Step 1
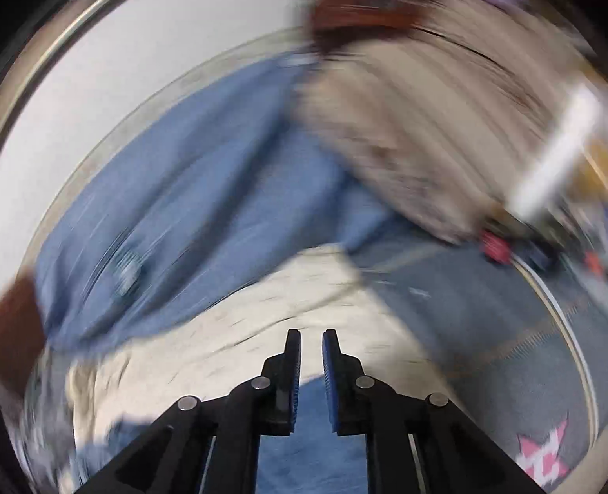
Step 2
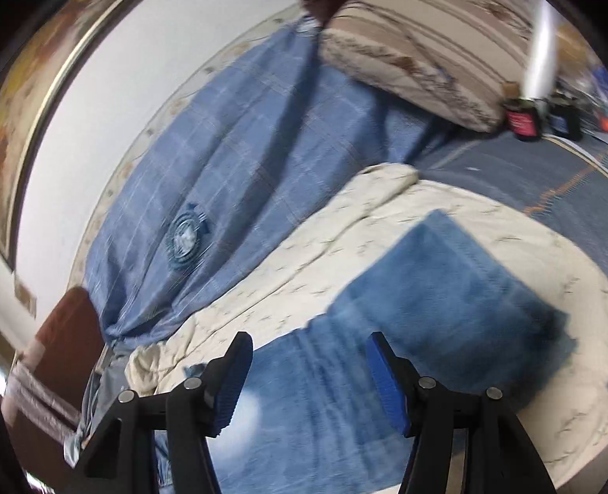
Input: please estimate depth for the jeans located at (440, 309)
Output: 15.5 centimeters
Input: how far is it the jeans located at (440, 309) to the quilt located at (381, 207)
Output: 18.9 centimeters
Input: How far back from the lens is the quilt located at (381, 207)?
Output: 31.5 centimeters
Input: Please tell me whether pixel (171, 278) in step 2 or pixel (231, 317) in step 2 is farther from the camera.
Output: pixel (171, 278) in step 2
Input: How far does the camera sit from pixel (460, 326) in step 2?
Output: 13.8 centimeters
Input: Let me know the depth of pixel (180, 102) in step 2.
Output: 64.0 centimeters
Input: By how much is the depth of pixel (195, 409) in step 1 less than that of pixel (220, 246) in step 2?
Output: 42.5 centimeters
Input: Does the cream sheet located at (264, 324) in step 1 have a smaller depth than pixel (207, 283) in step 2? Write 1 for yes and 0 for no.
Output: 1
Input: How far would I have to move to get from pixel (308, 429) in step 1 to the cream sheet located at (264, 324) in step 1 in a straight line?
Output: 17.4 centimeters
